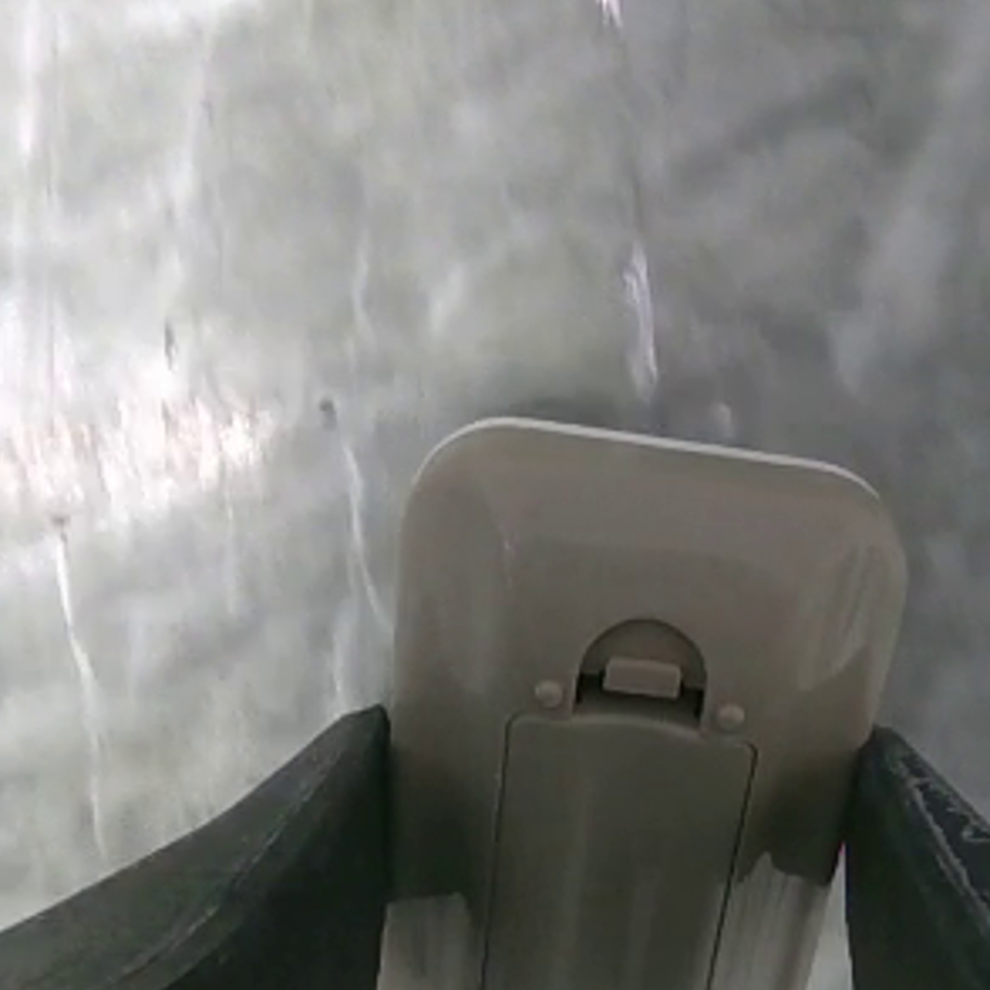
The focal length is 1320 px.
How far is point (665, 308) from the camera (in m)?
0.140
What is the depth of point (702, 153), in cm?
13.4
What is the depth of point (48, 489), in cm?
14.1
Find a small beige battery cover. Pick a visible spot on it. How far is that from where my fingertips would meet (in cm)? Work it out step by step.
Where the fingertips would meet: at (633, 751), depth ≈ 14.9 cm
Small beige battery cover: at (648, 628), depth ≈ 12.6 cm
Ahead = object depth − fingertip depth = 12.6 − 14.9 = -2.3 cm
Right of the fingertips ≈ 0.2 cm
Down from the fingertips ≈ -1.4 cm
Distance = √(ahead² + right² + down²) = √((-2.3)² + 0.2² + (-1.4)²) = 2.7 cm
